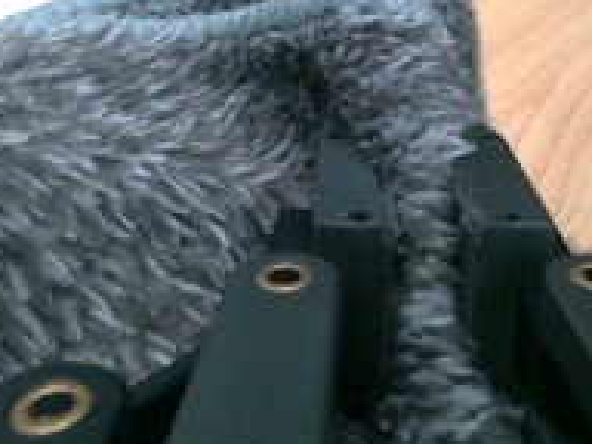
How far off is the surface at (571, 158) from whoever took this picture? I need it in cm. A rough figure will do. 26
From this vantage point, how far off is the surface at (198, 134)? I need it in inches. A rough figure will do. 5
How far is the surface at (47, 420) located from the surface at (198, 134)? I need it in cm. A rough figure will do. 7
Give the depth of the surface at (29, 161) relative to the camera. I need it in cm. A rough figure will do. 11
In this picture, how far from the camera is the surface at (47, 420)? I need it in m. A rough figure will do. 0.06
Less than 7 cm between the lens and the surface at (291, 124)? No.
